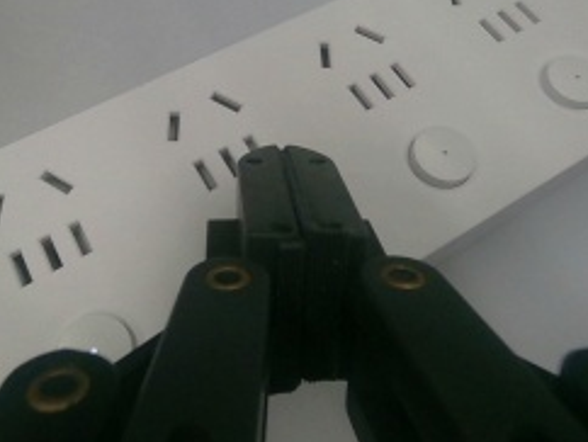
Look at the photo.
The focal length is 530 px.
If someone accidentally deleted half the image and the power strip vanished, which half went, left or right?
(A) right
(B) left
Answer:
A
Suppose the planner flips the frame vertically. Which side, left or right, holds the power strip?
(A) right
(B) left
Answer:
A
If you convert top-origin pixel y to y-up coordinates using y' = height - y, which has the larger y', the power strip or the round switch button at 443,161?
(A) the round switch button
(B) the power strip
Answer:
B
